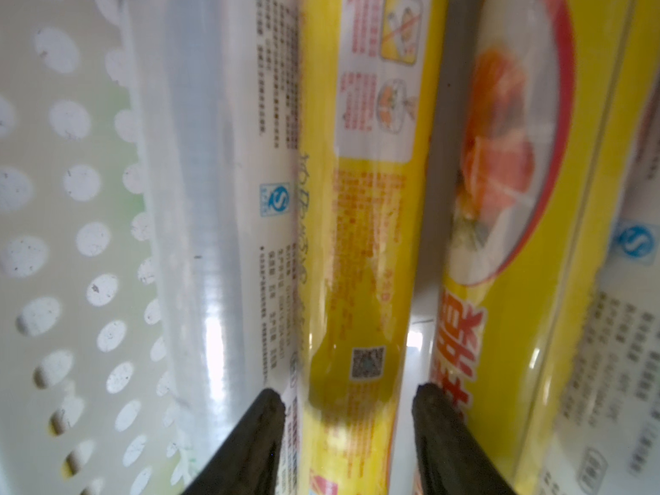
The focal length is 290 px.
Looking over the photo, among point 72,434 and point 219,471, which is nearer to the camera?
point 219,471

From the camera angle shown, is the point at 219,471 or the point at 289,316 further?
the point at 289,316

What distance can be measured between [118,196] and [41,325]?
0.127ft

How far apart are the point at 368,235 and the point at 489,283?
1.34 inches

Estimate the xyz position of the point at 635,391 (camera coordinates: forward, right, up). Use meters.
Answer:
(0.067, 0.075, -0.033)

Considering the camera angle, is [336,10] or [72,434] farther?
[72,434]

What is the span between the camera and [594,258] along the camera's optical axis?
6.8 centimetres

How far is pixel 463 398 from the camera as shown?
0.281 feet

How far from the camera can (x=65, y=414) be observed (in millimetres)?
90

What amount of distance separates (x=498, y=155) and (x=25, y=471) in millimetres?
149

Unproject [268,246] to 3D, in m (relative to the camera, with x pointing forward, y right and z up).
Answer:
(0.092, -0.019, 0.000)

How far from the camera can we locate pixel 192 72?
0.250ft

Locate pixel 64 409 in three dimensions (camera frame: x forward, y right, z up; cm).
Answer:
(8.9, -7.9, -4.5)

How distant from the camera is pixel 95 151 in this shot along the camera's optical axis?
0.09m

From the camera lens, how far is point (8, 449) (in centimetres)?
8.1

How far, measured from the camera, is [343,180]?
0.252ft

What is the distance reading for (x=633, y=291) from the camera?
0.07 metres

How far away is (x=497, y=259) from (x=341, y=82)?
58mm

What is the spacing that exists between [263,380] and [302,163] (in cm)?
7.2

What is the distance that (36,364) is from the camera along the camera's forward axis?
83 millimetres

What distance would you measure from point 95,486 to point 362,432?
0.297 ft
